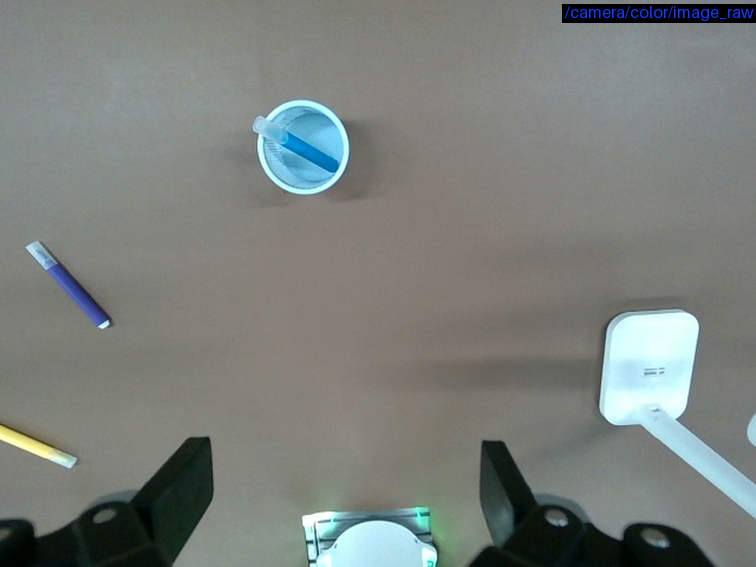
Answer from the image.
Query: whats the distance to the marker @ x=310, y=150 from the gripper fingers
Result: Something like 389 mm.
